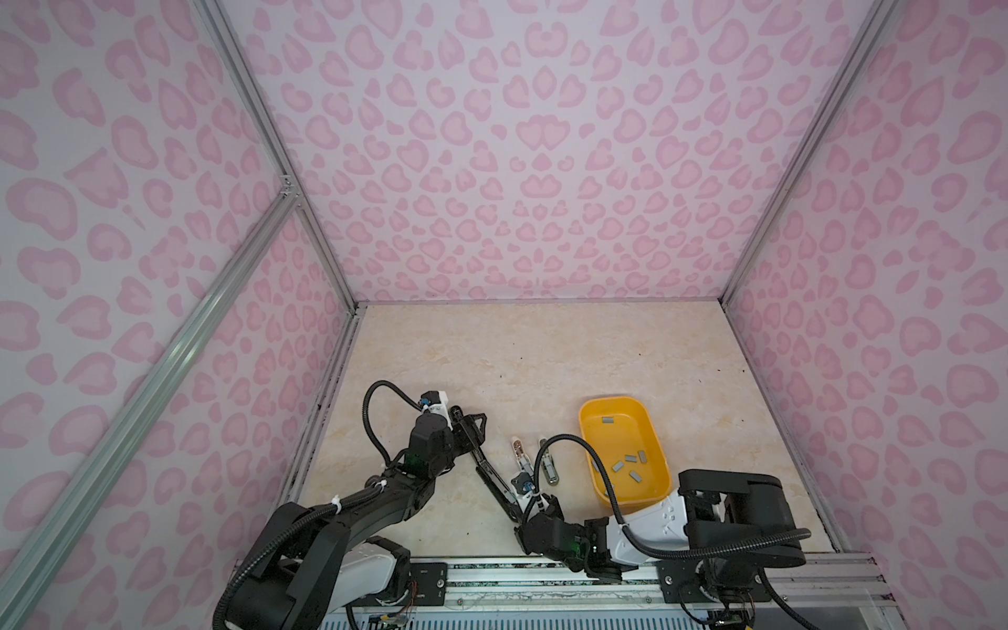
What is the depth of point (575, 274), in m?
1.196
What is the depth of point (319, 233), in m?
1.051
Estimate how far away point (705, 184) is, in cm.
97.9
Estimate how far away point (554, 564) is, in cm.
78.2
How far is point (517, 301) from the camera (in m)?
1.256
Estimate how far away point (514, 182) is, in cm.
97.7
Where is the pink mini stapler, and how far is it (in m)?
(515, 442), 0.869 m
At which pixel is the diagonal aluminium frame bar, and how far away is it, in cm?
(214, 301), 69.2 cm
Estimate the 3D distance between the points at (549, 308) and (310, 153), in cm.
73.9
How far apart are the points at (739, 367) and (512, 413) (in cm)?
63.3
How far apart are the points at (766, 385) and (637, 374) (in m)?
0.365
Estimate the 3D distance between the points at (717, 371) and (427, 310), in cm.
86.0
